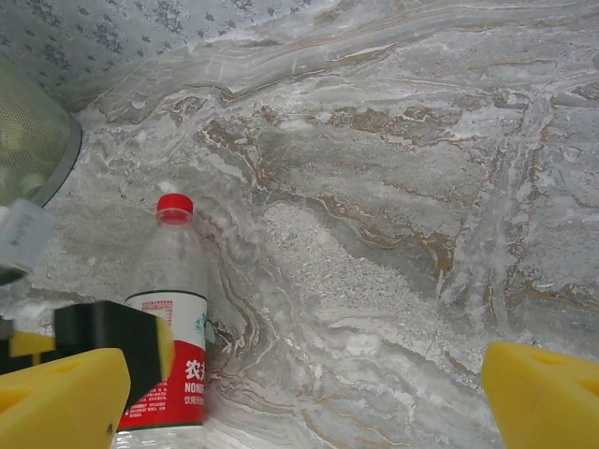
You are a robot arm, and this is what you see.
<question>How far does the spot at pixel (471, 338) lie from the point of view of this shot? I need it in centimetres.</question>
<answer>Roughly 23.4 centimetres.</answer>
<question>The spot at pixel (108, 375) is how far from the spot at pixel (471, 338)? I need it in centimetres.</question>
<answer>Somewhere around 21.8 centimetres.</answer>
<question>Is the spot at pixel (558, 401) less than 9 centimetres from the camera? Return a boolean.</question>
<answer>true</answer>
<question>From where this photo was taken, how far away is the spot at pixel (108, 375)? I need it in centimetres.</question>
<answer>8.6 centimetres or so.</answer>
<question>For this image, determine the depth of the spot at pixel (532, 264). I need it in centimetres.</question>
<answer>Close to 24.1 centimetres.</answer>
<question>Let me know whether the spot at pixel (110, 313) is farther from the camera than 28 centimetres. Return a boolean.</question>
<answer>false</answer>
